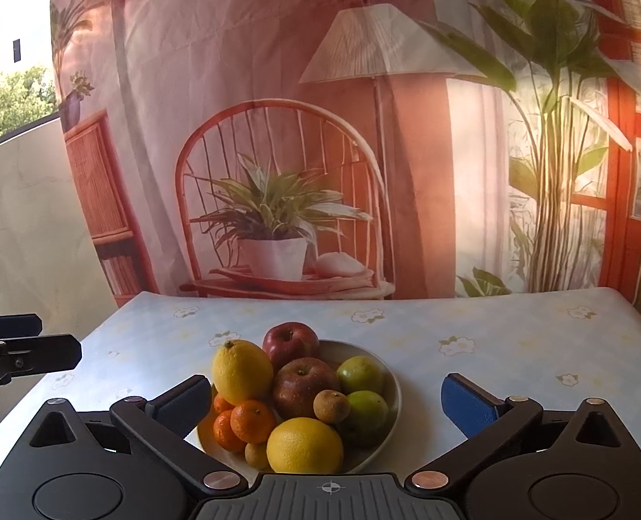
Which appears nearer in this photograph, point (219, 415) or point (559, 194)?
point (219, 415)

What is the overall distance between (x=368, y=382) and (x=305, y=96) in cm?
43.1

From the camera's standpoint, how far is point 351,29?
0.453 metres

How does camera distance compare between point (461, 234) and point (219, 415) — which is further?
point (461, 234)

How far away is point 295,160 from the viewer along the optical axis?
1.856 feet

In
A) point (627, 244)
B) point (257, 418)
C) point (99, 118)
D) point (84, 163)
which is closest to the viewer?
point (257, 418)

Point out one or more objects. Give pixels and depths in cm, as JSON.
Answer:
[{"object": "small brown fruit", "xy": [330, 407], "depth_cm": 25.0}, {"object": "large lemon", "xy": [241, 374], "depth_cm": 27.7}, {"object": "darker russet apple", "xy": [303, 386], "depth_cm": 27.6}, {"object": "pale bowl", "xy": [392, 388], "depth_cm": 30.4}, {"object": "red apple", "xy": [291, 337], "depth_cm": 35.0}, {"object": "bench", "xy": [485, 341], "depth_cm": 37.7}]

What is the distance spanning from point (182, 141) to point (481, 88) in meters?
0.518

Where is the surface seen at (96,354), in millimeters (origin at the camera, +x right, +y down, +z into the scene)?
(-366, 145, 476)

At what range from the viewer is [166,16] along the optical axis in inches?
19.59

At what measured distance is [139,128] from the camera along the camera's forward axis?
2.000ft

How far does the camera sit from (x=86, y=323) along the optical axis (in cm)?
94.8

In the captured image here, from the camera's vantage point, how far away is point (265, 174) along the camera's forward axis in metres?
0.591

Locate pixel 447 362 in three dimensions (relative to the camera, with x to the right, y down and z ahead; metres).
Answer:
(0.139, 0.111, 0.358)

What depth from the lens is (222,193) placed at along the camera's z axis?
0.630m

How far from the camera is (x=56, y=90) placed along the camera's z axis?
24.21 inches

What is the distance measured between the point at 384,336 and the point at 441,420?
0.153 metres

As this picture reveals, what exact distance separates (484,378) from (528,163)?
1.158 ft
